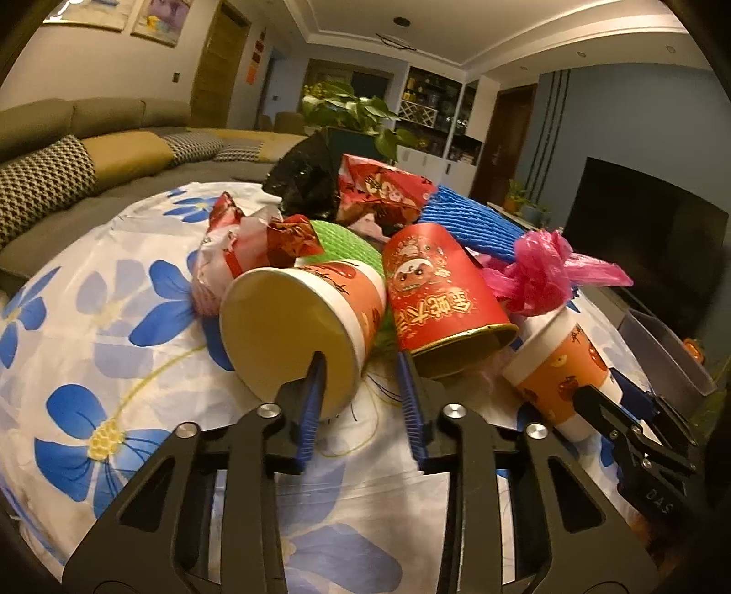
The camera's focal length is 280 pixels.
i need the depth for pixel (349, 133)
55.2 cm
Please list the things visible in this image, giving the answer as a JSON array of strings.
["paper cups", "crumpled red wrappers", "pink plastic bag", "black plastic bag", "blue textured material", "green textured material", "floral tablecloth", "gripper", "sofa", "cushions", "television", "potted plants", "grey container", "shelves", "doors", "wall pictures"]
Estimate depth: the point @ (442, 297).
13.4 cm
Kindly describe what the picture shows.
A gripper with two jaws is positioned before a pile of paper cups, crumpled wrappers and plastic bags on a table with a blue floral cloth, in a living room with a sofa and a television.
From where this photo was taken, how far away is the black bag @ (306, 178)?
27.6 cm
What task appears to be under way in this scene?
Clearing rubbish from a table
